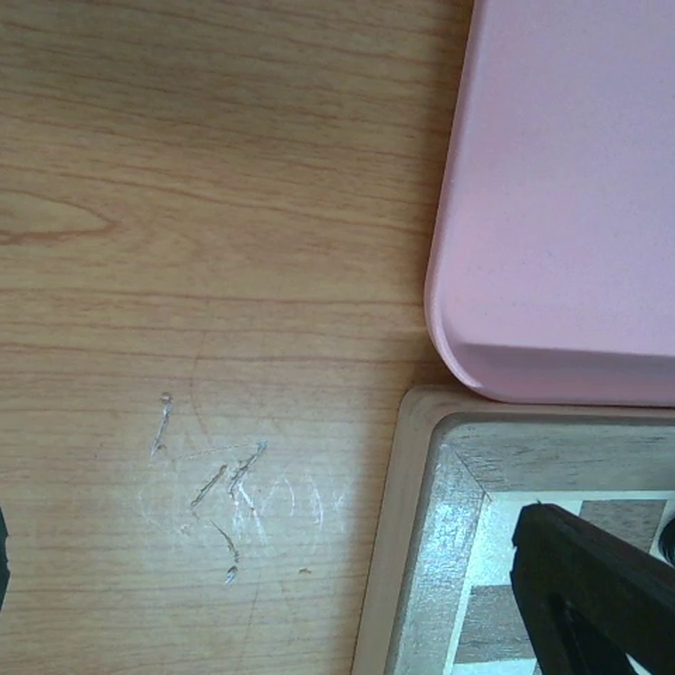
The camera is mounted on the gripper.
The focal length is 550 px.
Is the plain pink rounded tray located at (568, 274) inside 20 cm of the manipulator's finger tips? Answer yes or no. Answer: yes
